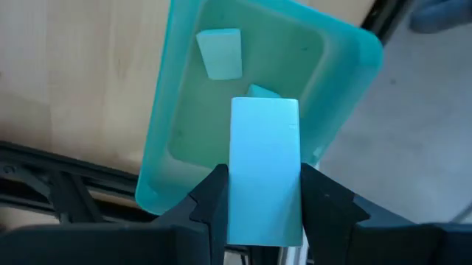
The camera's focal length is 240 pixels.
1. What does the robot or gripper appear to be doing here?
Moving blocks into or out of a tray.
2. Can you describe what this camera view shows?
A black gripper holds a light blue rectangular block near the bottom of the view. Behind it is a teal tray with similarly coloured pieces inside. There is a light wooden surface on the left and a grey area on the right.
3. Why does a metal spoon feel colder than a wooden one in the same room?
Metal conducts heat away from your hand faster than wood does.
4. length the teal block at <265, 169> please
I need it in centimeters. Format: JSON
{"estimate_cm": 6}
5. Tell me how wide the teal block at <265, 169> is. I need it in centimeters. Format: JSON
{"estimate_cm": 3}
6. Find the depth of the teal block at <265, 169>. I need it in centimeters. Format: JSON
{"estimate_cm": 9}
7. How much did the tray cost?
I can't tell its price from the photo.
